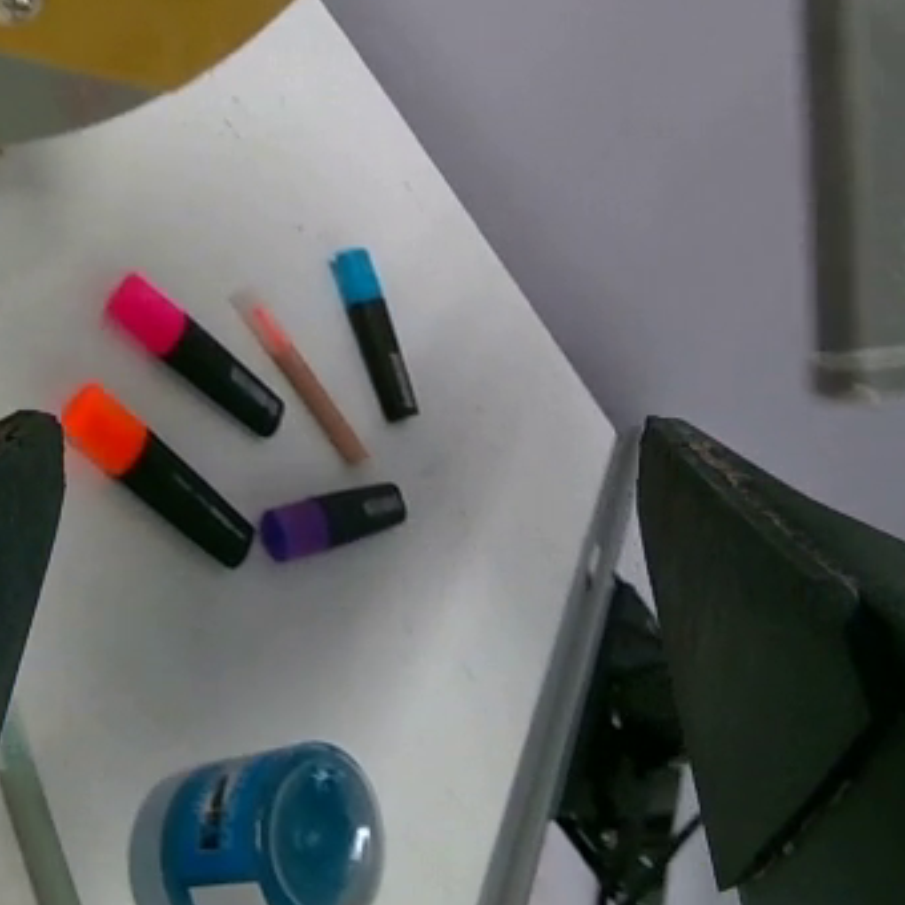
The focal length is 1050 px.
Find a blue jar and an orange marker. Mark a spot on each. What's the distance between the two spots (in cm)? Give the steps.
Blue jar: pixel (256, 853), depth ≈ 34.4 cm
Orange marker: pixel (102, 429), depth ≈ 43.1 cm
Difference in the image plane ≈ 15.0 cm
Depth difference = 43.1 - 34.4 = 8.7 cm
Distance = √(difference in the image plane² + depth difference²) = √(15.0² + 8.7²) = 17.3 cm
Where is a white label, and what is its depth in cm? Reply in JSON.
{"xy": [222, 901], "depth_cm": 35.0}
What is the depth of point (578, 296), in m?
0.848
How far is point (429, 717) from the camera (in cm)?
53.7
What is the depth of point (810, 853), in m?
0.088
